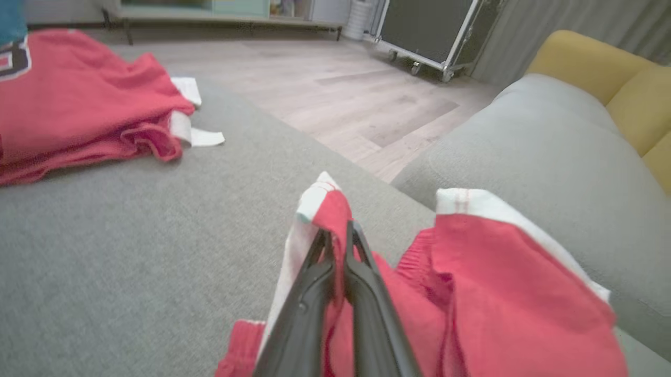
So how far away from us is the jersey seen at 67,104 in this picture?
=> approx. 206 mm
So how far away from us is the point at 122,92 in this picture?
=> approx. 242 mm
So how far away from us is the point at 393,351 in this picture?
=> approx. 58 mm
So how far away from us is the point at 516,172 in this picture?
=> approx. 455 mm
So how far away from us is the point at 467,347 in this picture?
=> approx. 123 mm
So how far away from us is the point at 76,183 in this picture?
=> approx. 200 mm
